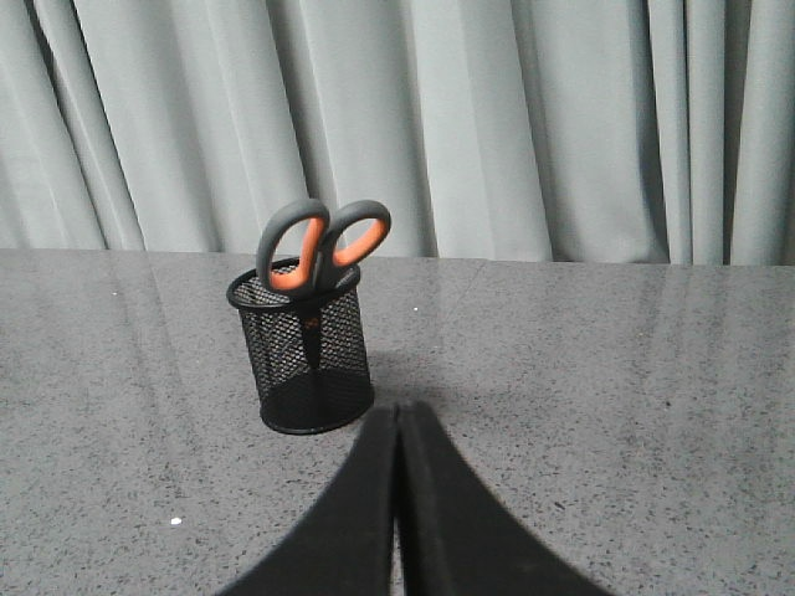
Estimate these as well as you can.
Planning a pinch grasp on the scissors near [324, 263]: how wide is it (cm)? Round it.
7 cm or so.
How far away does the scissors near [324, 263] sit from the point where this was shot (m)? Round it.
Maybe 0.36 m.
